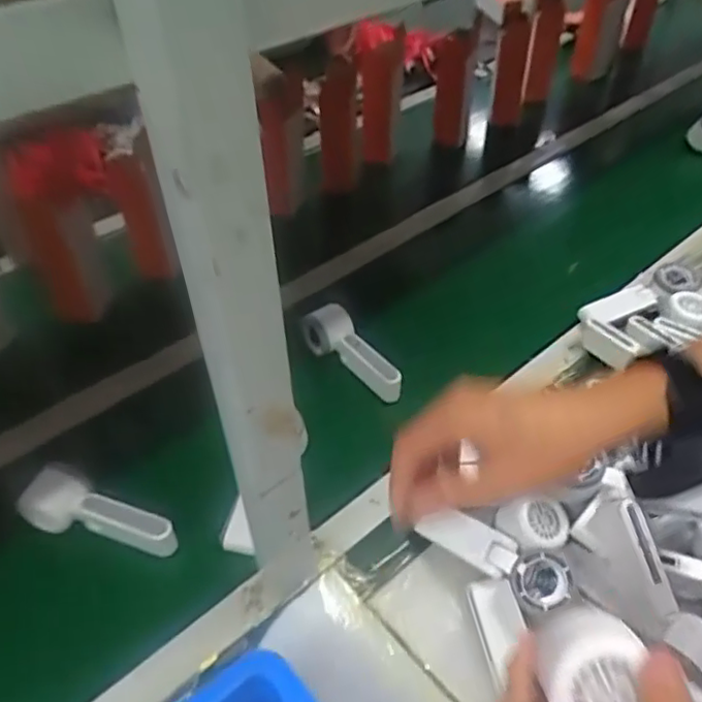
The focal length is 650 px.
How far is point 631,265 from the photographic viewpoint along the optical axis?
121.9 centimetres

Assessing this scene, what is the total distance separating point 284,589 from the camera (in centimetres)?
62.2

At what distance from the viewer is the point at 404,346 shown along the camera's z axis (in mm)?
1081

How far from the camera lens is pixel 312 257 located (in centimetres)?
120.3

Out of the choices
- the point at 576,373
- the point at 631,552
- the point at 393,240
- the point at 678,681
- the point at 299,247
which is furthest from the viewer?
the point at 299,247

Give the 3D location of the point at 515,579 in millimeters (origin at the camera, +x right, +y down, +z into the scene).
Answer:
(146, 202, 571)

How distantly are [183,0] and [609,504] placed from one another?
0.514m

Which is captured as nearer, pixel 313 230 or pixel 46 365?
pixel 46 365

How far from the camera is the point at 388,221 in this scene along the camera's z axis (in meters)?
1.265

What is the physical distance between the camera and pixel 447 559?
63.4 cm

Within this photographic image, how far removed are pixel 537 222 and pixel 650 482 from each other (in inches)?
33.58

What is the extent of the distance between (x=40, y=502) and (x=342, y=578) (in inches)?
12.28

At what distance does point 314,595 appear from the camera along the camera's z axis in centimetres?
61.4

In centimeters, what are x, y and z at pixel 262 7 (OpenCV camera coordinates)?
(-4.4, -17.0, 31.9)

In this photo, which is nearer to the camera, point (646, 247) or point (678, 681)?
point (678, 681)

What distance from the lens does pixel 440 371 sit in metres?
1.151

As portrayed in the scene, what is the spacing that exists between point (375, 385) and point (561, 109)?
0.989m

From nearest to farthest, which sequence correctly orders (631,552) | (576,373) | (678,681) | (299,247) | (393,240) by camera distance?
1. (678,681)
2. (631,552)
3. (576,373)
4. (393,240)
5. (299,247)

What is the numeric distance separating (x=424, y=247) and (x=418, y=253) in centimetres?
1.7

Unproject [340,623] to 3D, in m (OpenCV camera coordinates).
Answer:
(-0.010, 0.252, 0.598)

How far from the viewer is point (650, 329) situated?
828 mm

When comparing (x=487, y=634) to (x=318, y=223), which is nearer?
(x=487, y=634)

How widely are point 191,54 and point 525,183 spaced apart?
965mm
